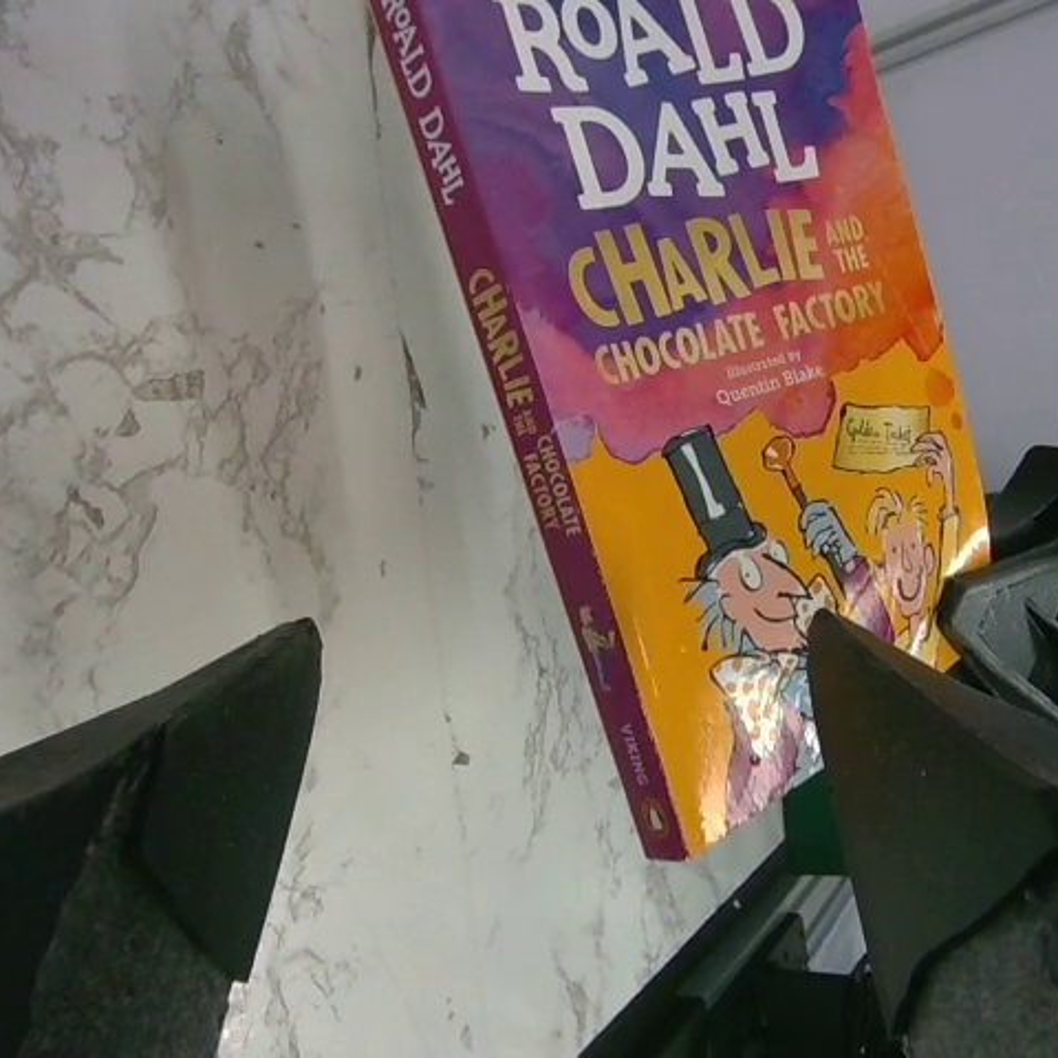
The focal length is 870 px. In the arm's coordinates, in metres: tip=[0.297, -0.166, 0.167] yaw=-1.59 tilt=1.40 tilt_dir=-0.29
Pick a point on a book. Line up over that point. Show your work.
Book: at (668, 188)
Going straight down, the gripper lands at: (70, 718)
Gap right in the picture ≈ 0.011 m
Gap up in the picture ≈ 0.098 m
Picture right, in the arm's axes = (cos(yaw), sin(yaw)) = (cos(-1.59), sin(-1.59)) = (-0.019, -1.000)
Picture up, in the arm's axes = (-sin(yaw), cos(yaw)) = (1.000, -0.019)
Move = gap right · picture right + gap up · picture up = 0.011 · (-0.019, -1.000) + 0.098 · (1.000, -0.019) = (0.098, -0.013) m
New position = tip + move = (0.297, -0.166) + (0.098, -0.013) = (0.395, -0.179) m
Distance to move = √(0.098² + (-0.013)²) = 0.099 m
Lined up already (within 0.02 m)? 0.099 ≥ 0.02, so no
